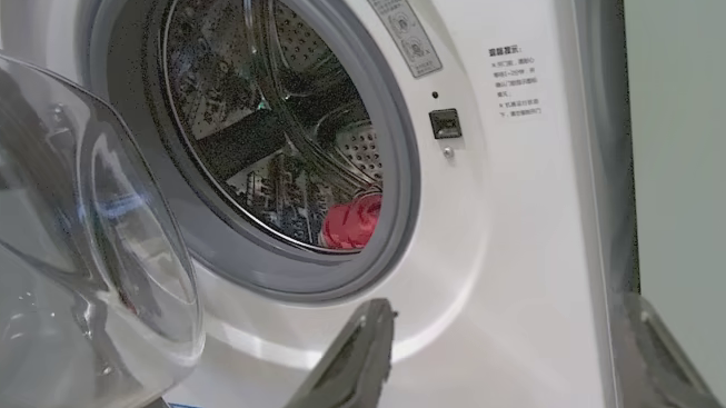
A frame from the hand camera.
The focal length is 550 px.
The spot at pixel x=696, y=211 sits 13.4 inches from the camera.
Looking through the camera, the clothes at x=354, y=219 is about 25.4 inches away.
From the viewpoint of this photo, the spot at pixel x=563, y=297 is 16.4 inches away.
